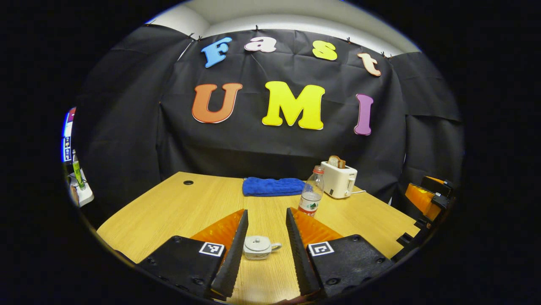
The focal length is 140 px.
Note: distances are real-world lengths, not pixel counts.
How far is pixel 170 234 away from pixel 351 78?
3.923ft

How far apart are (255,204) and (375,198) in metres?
0.61

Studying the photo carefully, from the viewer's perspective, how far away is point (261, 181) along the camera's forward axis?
2.117ft

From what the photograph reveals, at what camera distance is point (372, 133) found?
2.187ft

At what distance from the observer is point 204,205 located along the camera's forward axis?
41.5 centimetres

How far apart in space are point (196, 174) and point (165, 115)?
0.48 m

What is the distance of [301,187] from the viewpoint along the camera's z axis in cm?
61.6

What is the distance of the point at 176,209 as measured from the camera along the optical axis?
0.34m

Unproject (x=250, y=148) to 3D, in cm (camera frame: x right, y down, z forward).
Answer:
(-9.6, -3.9, 69.3)

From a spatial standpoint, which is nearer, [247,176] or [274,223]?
[274,223]

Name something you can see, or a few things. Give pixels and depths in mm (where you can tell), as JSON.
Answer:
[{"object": "white teapot", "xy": [258, 247]}, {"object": "blue cloth", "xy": [272, 186], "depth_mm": 606}, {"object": "table", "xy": [177, 207], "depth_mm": 352}]

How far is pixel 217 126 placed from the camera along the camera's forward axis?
0.68 meters

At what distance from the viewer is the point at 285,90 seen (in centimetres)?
65.6

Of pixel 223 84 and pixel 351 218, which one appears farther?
pixel 223 84

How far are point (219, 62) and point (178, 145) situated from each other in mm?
673

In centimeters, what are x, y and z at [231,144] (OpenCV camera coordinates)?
(-19.3, -6.2, 68.9)

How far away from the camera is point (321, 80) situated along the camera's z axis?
2.104ft
